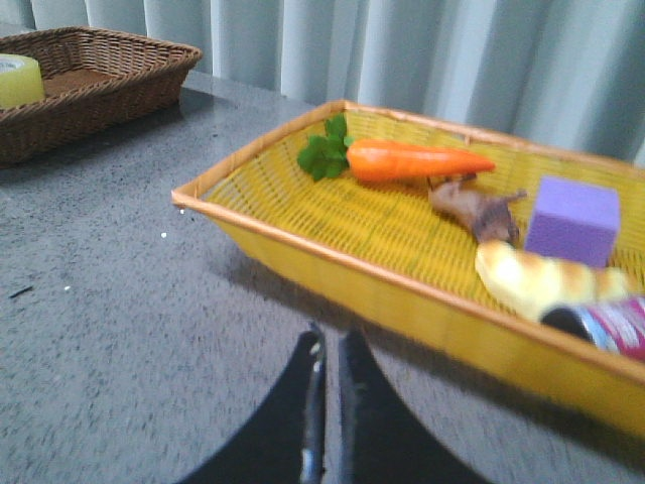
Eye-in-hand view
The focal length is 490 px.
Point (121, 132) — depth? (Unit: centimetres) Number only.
58.4
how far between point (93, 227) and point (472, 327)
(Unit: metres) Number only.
0.315
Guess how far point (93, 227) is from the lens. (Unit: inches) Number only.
16.4
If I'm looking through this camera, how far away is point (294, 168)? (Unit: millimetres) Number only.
472
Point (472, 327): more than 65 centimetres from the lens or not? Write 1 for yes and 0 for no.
0
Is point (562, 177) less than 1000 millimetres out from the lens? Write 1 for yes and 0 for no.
1
